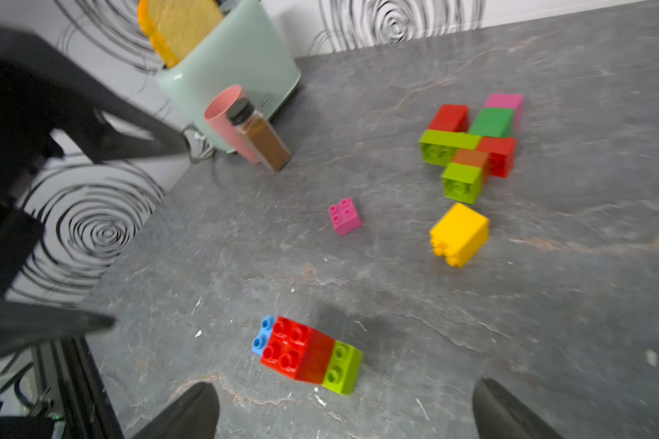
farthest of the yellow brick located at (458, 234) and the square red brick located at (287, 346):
the yellow brick
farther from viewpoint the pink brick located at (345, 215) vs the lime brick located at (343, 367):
the pink brick
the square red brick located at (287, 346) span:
4.5 centimetres
